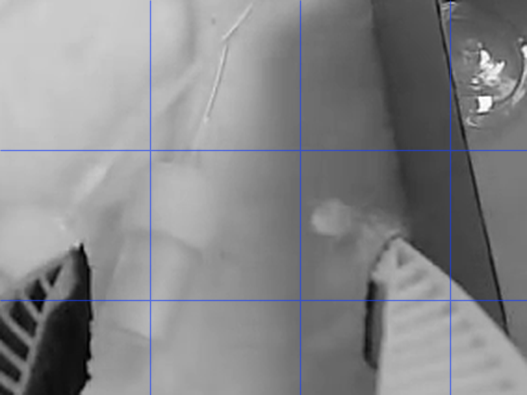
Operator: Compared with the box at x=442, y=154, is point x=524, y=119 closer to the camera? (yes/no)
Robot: No.
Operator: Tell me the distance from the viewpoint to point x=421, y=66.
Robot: 199 mm.
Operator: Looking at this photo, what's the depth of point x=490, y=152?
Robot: 224 mm.
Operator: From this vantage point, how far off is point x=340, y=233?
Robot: 213 mm.
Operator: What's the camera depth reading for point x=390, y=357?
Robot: 106 mm.
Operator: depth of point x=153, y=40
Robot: 225 mm.
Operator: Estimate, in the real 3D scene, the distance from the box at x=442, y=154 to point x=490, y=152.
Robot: 38 mm.
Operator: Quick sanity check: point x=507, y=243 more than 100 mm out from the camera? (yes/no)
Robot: Yes.
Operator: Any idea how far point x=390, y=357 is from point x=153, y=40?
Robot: 141 mm.
